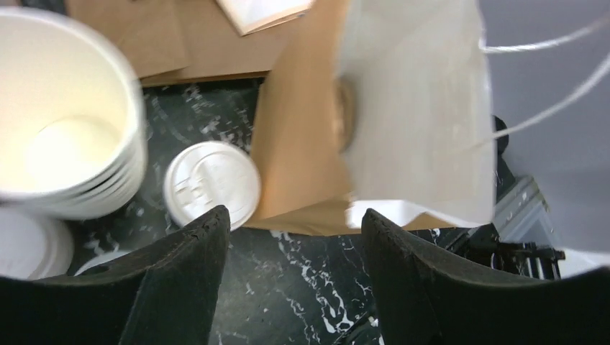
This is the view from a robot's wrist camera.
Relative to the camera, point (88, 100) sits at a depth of 8 inches.
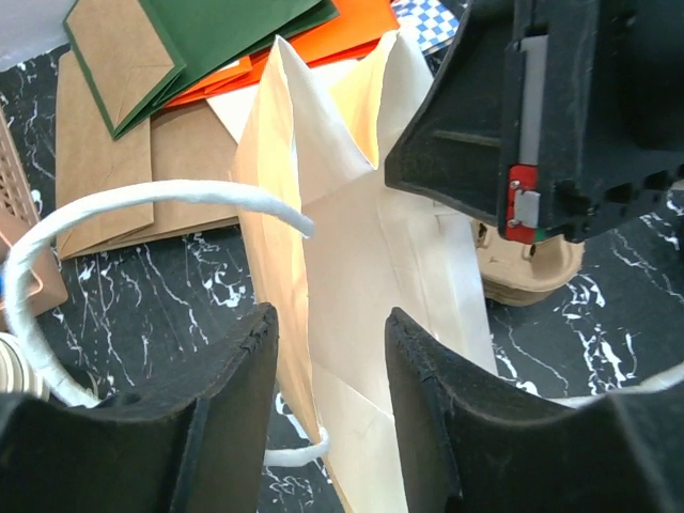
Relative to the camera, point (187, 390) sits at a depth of 3 inches.
